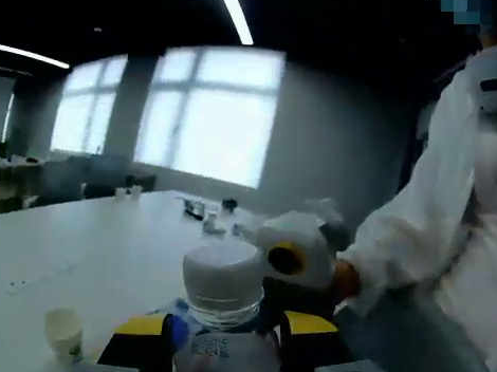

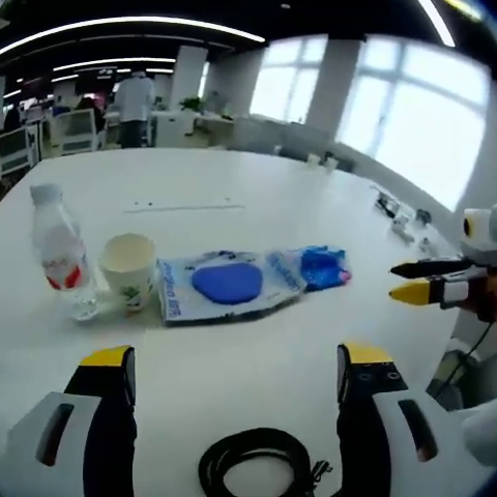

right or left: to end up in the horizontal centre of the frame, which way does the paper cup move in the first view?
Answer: right
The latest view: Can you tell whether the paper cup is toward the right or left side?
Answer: left
